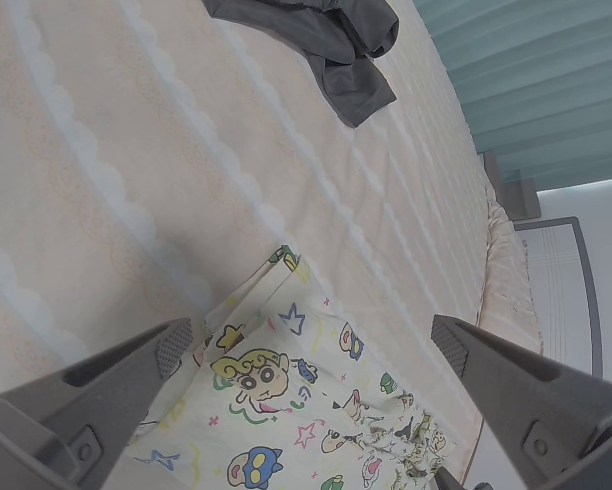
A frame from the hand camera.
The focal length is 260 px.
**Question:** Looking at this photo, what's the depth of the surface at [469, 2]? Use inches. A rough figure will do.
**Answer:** Estimated at 28 inches.

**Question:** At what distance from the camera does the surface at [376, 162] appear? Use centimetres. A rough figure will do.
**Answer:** Depth: 32 centimetres.

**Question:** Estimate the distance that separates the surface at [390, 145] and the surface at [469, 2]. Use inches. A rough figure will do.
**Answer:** I'd say 47 inches.

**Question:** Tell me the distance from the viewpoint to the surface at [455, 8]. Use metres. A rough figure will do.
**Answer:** Its depth is about 0.76 metres.

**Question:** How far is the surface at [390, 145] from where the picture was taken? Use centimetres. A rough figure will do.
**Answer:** Roughly 35 centimetres.

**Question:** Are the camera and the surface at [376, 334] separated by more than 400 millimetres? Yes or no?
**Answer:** No.

